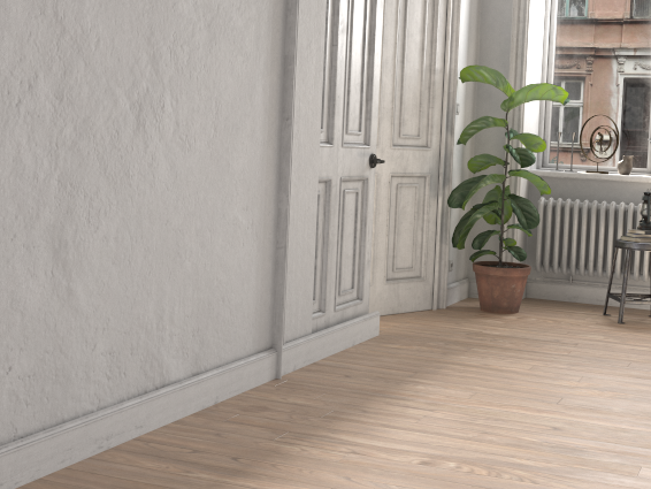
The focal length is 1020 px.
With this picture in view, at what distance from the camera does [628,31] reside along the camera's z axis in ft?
23.8

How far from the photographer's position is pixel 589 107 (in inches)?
292

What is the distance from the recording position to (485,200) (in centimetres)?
698

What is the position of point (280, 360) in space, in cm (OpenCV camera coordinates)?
(-20, 52, 469)

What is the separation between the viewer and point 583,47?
7402 mm

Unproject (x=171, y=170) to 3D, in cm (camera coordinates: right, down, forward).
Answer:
(-57, -28, 384)

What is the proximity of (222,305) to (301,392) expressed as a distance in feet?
1.76

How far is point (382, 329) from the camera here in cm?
599

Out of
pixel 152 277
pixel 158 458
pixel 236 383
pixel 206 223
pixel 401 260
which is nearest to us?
pixel 158 458

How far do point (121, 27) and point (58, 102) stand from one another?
0.41 metres

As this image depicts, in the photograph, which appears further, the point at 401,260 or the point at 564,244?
the point at 564,244

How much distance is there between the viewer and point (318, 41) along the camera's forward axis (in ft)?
15.9

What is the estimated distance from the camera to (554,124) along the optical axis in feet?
24.7

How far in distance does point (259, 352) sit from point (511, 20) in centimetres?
363

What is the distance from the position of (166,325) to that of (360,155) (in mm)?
1937

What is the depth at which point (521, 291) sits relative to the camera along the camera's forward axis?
672cm

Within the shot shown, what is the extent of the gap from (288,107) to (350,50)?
0.88 m

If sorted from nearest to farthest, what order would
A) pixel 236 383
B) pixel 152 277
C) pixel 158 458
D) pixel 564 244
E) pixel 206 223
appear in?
pixel 158 458, pixel 152 277, pixel 206 223, pixel 236 383, pixel 564 244

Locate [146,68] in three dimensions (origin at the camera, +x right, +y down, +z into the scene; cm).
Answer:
(-63, -62, 364)

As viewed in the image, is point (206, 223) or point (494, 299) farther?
point (494, 299)

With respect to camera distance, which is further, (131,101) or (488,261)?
(488,261)

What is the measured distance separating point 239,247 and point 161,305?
1.92 feet

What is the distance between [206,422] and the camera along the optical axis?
395cm
